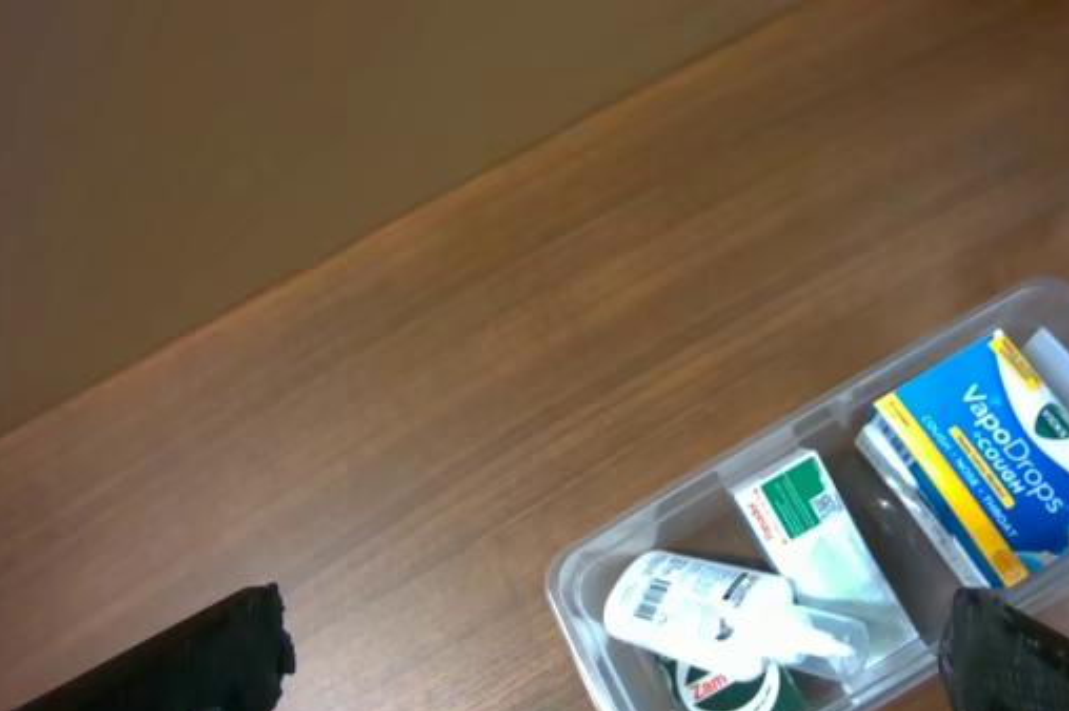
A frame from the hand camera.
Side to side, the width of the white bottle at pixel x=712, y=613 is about 2.1 inches.
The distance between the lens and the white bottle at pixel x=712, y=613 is 13.7 inches.
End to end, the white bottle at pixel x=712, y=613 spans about 5.5 inches.
